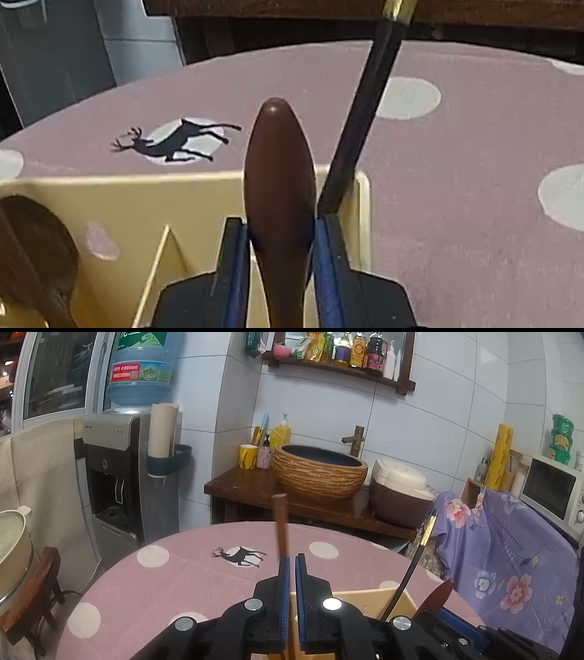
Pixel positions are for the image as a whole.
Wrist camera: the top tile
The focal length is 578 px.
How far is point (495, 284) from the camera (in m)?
0.306
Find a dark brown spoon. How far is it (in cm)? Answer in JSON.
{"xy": [280, 177], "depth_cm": 11.7}
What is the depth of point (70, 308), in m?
0.209
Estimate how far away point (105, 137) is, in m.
0.510
